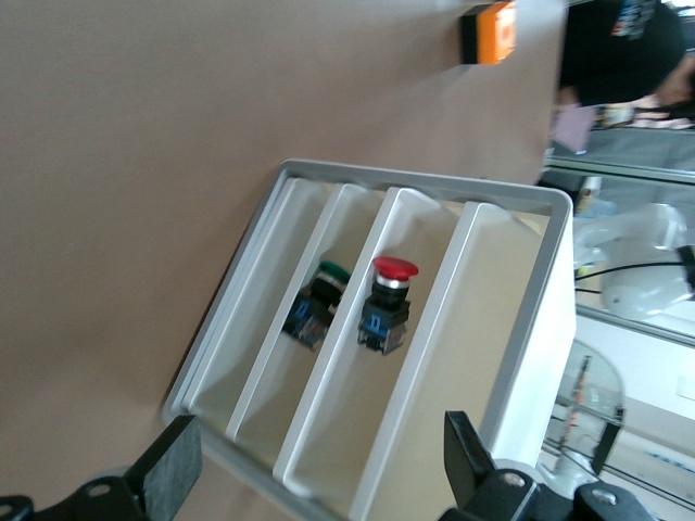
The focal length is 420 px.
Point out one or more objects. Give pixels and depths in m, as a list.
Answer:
- red-capped button [388, 302]: 0.352 m

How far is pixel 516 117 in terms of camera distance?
104.0 cm

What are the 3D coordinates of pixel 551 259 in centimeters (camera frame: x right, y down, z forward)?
(13.6, -0.4, 28.5)

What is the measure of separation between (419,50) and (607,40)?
4.363ft

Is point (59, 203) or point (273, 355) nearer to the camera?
point (59, 203)

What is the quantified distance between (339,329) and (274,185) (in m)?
0.177

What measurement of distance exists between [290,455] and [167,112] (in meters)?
0.286

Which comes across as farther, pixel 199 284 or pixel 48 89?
pixel 199 284

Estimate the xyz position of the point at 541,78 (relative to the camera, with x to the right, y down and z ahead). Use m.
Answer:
(0.516, -0.506, 1.131)

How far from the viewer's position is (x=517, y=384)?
0.896 ft

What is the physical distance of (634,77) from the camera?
153.4 centimetres

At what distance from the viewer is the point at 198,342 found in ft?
1.337

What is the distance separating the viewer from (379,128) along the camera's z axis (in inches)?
22.87

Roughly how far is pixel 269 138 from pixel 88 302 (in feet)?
0.737

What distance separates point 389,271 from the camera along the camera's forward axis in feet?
1.127

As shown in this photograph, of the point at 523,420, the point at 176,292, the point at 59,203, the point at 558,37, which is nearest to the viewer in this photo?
the point at 59,203

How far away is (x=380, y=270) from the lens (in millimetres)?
347

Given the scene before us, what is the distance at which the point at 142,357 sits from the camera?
37.6cm
